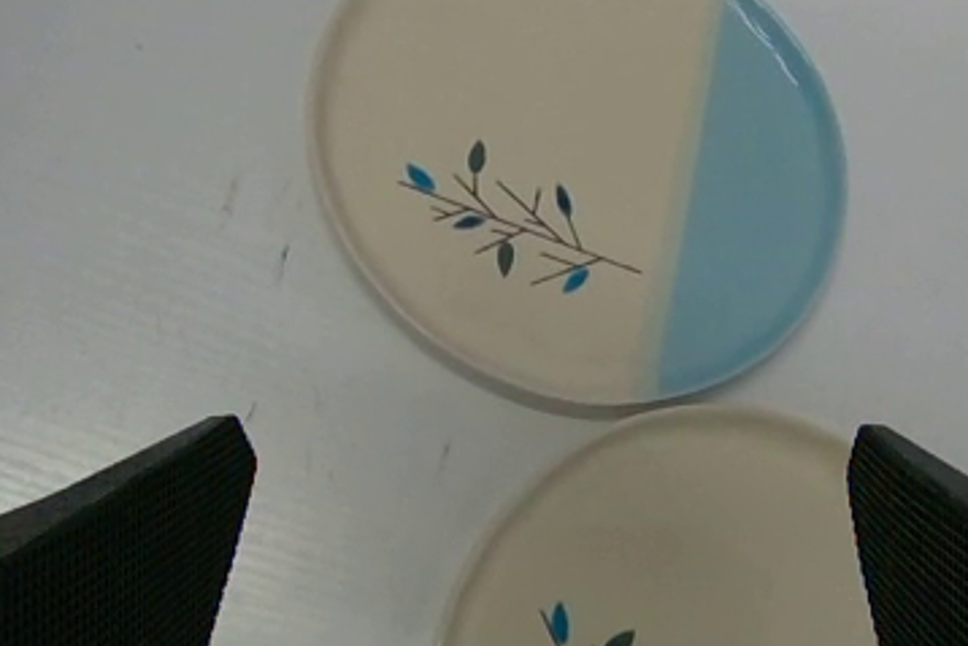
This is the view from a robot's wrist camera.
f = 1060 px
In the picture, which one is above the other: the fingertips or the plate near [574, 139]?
The plate near [574, 139] appears above the fingertips in the picture.

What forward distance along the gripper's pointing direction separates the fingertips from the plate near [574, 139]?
0.23 metres or so.

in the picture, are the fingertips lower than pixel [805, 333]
Yes.

